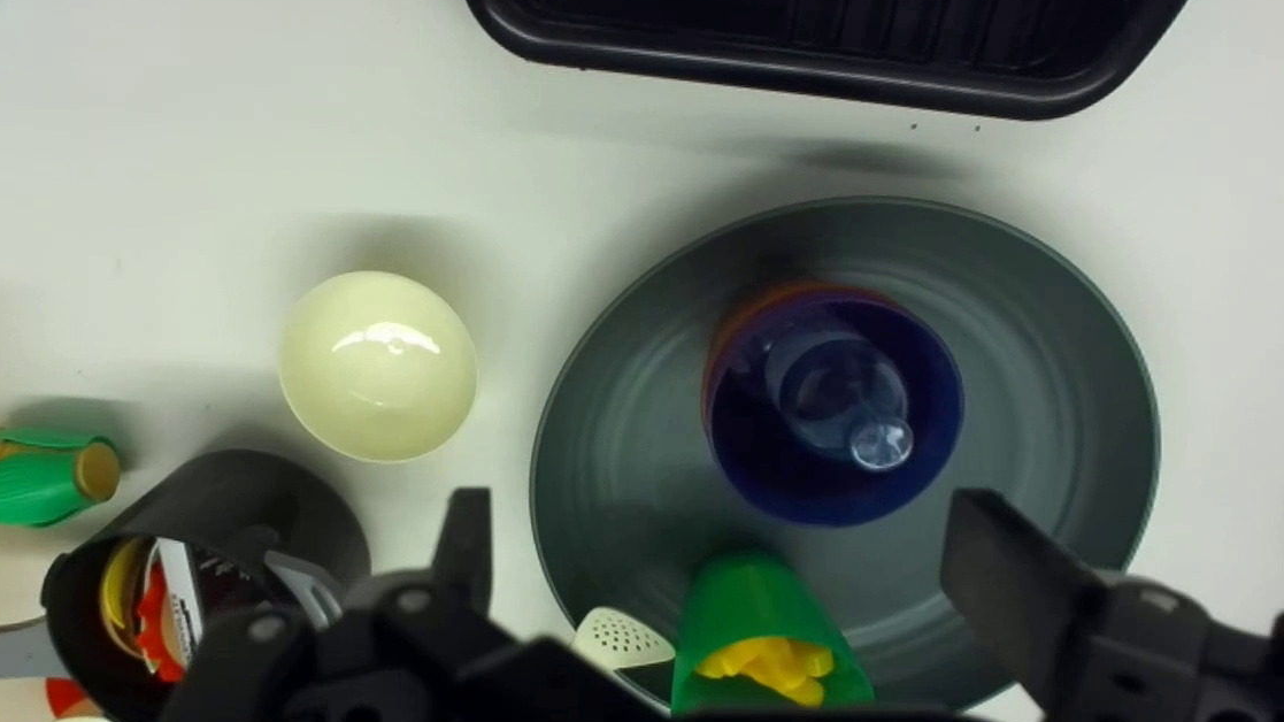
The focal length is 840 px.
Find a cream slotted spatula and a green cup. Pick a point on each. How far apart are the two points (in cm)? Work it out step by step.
Cream slotted spatula: pixel (617, 639), depth ≈ 36.5 cm
Green cup: pixel (750, 603), depth ≈ 34.5 cm
Difference across the image ≈ 5.6 cm
Depth difference = 36.5 - 34.5 = 2.0 cm
Straight-line distance = sqrt(difference across the image^2 + depth difference^2) = sqrt(5.6^2 + 2.0^2) = 5.9 cm
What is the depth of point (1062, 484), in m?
0.37
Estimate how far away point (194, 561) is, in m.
0.32
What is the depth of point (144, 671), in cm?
36.5
